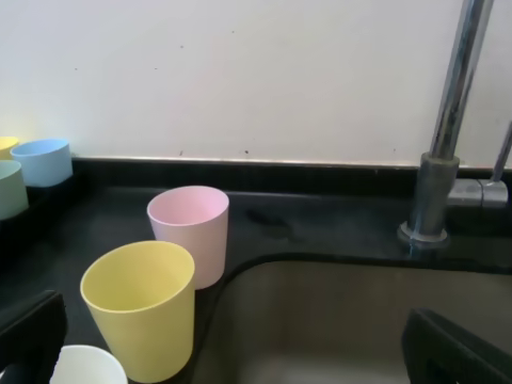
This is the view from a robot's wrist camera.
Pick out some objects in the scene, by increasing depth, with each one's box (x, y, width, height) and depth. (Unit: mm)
1. yellow cup: [80, 241, 115, 142], 280 mm
2. pink cup: [147, 186, 82, 103], 364 mm
3. blue cup: [11, 139, 62, 49], 477 mm

